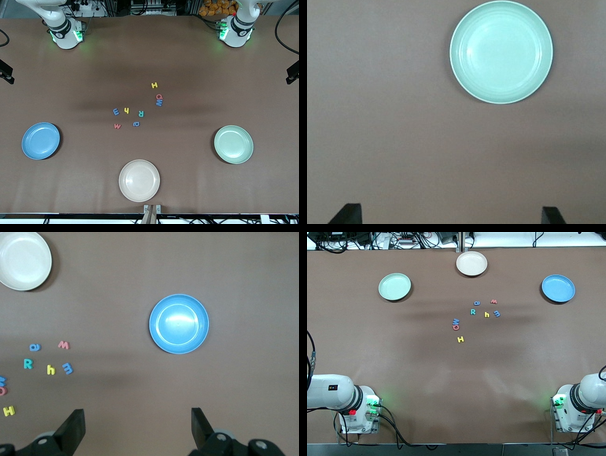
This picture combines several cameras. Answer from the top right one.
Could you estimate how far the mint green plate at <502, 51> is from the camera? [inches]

24.1

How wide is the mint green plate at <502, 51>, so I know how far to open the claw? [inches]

7.9

